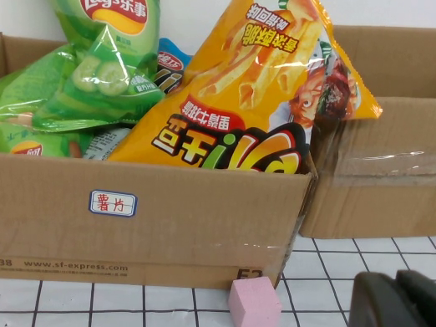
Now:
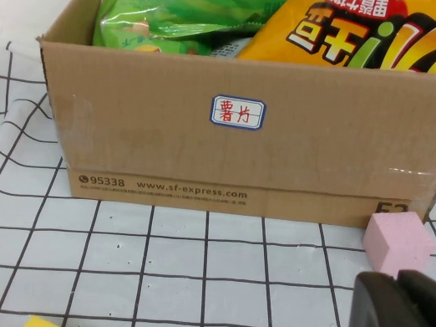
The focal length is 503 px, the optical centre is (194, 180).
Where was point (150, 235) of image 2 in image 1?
[37, 311]
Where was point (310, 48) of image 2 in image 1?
[171, 151]
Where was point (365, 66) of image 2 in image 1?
[216, 167]
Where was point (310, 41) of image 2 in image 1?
[170, 146]
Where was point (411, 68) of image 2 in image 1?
[252, 167]
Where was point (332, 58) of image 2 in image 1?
[190, 160]
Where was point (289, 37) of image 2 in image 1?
[153, 141]
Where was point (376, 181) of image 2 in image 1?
[234, 254]
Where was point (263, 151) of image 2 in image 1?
[138, 233]
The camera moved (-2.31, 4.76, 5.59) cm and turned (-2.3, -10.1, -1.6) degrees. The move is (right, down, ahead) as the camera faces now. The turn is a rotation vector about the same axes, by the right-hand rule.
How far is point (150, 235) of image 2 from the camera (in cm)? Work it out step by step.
Match in image 1: (37, 311)
Lens distortion: small
Corrected for the turn = (37, 311) rotated by (2.3, 10.1, 1.6) degrees = (128, 282)
Parallax in y = 282 - 235 = 47 px
Pixels from centre = 282 - 180 = 102 px
Depth = (focal length × move down - pixels from centre × move ahead) / parallax = (503 × 4.76 - 102 × 5.59) / 47 = (2394.28 - 570.18) / 47 = 1824.1 / 47 = 38.8 cm
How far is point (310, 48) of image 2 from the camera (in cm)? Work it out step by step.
Match in image 1: (171, 151)
Lens distortion: small
Corrected for the turn = (171, 151) rotated by (2.3, 10.1, 1.6) degrees = (261, 131)
Parallax in y = 131 - 48 = 83 px
Pixels from centre = 131 - 180 = -49 px
Depth = (focal length × move down - pixels from centre × move ahead) / parallax = (503 × 4.76 - (-49) × 5.59) / 83 = (2394.28 - (-273.91)) / 83 = 2668.19 / 83 = 32.1 cm
